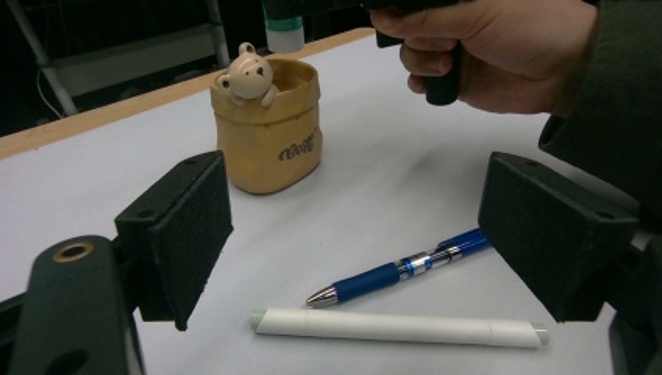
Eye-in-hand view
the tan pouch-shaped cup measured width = 7.2 centimeters.
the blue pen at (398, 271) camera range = 19.5 centimeters.
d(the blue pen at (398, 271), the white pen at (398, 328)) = 3.6 centimeters.
